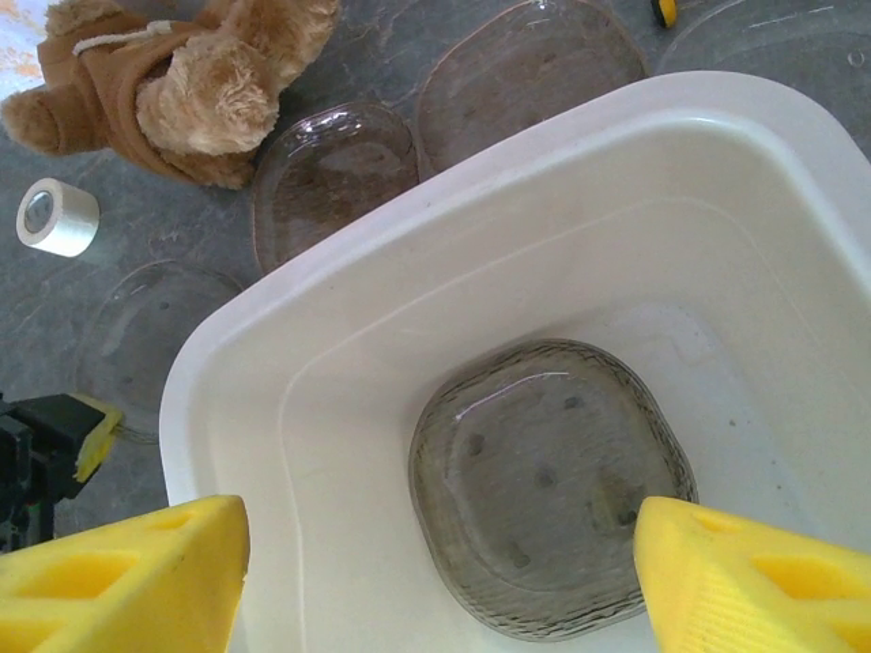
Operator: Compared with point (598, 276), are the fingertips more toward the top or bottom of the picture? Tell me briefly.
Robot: The fingertips are closer to the bottom edge than point (598, 276).
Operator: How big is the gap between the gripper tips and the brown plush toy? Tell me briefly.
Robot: Something like 31.5 centimeters.
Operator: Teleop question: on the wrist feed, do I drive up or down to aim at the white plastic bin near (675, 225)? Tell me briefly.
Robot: Up, in the image.
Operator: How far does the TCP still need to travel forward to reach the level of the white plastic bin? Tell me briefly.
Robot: Roughly 13.0 centimeters ahead of the tips.
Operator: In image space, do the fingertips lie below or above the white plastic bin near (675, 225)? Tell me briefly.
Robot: The fingertips appear below the white plastic bin near (675, 225) in the image.
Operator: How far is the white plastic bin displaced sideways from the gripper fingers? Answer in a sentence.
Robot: I'd say 9.0 centimeters to the right.
